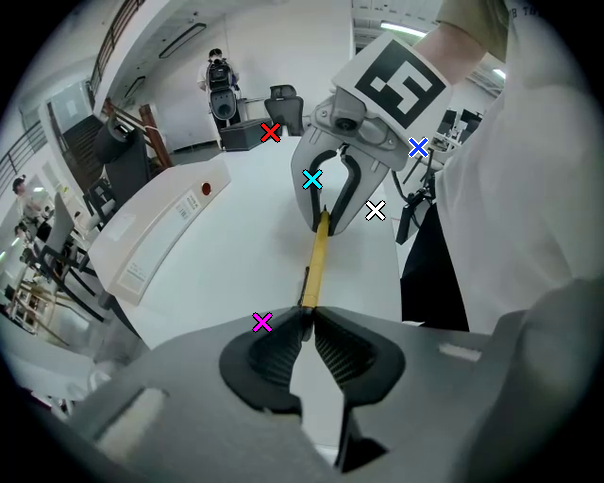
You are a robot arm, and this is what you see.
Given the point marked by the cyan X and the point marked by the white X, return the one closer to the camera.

Looking at the point marked by the cyan X and the point marked by the white X, what sits nearer the lens is the point marked by the cyan X.

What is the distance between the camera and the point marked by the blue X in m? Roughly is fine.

In camera coordinates, the point marked by the blue X has a depth of 0.09 m.

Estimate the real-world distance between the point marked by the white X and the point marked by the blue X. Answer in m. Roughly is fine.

The distance of the point marked by the white X from the point marked by the blue X is about 0.15 m.

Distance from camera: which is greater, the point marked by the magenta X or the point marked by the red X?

Depth comparison of the point marked by the magenta X and the point marked by the red X: the farther is the point marked by the red X.

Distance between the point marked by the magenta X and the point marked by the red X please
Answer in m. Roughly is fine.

Between the point marked by the magenta X and the point marked by the red X, the distance is 0.73 m.

